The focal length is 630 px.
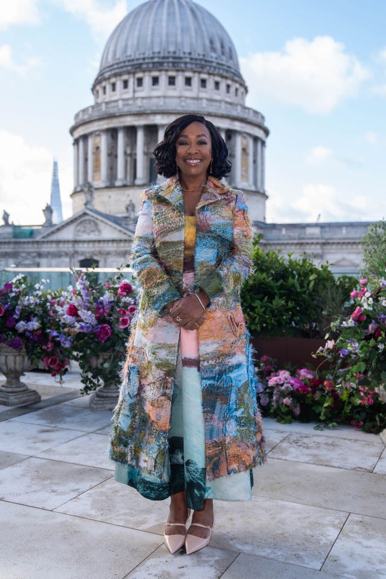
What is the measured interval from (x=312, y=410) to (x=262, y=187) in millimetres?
60388

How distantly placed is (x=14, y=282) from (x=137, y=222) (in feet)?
14.5

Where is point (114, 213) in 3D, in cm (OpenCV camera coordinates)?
(-734, -717, 5909)

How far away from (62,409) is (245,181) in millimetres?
56786

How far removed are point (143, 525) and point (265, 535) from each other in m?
0.76

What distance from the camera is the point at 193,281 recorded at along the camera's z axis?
3.60 meters

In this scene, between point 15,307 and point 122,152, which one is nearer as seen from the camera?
point 15,307

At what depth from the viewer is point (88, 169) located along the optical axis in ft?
207

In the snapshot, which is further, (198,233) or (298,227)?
(298,227)

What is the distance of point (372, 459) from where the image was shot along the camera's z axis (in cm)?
533

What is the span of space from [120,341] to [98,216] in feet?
138

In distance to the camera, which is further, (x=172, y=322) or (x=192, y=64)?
(x=192, y=64)

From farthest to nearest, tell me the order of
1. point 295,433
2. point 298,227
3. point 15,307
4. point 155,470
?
point 298,227 > point 15,307 > point 295,433 > point 155,470

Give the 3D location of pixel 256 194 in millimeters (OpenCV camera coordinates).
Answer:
(6333, -9455, 62625)

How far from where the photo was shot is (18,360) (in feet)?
24.6

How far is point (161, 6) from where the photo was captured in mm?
65875

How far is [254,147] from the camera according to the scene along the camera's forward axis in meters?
63.9

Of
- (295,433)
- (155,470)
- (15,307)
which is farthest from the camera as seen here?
(15,307)

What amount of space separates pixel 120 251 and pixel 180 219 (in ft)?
146

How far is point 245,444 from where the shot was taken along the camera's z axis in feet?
11.6

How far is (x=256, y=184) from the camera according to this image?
63906 millimetres

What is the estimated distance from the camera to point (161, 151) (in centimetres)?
386

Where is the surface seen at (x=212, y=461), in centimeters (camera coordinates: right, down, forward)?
(11, 94, 346)
